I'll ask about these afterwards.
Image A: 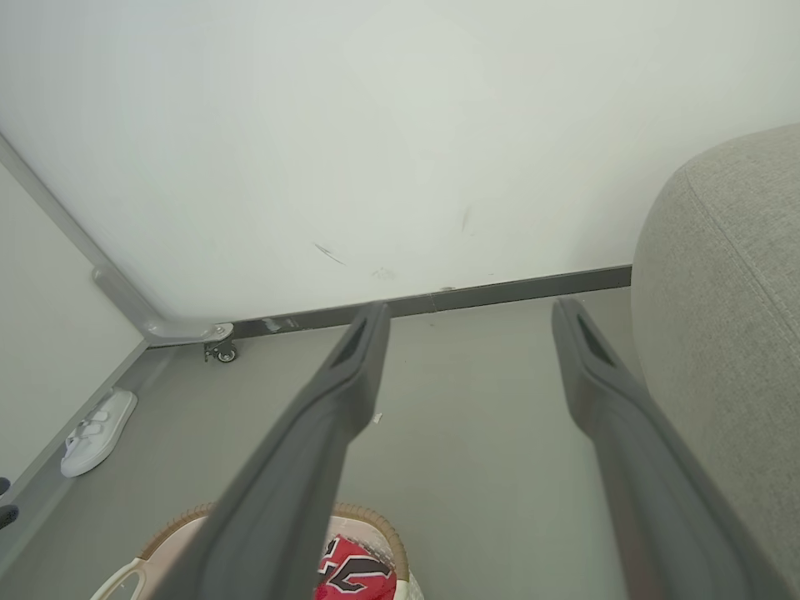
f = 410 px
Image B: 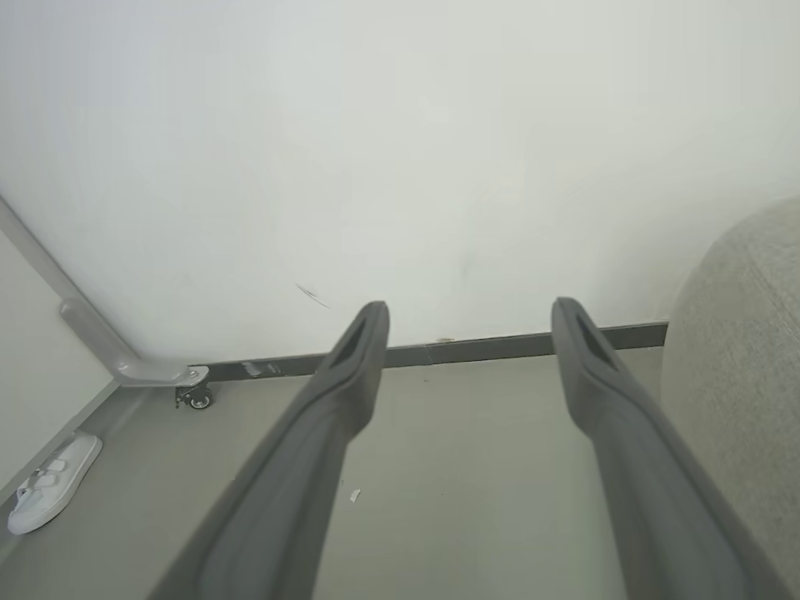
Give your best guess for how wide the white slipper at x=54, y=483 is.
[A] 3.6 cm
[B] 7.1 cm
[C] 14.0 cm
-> B
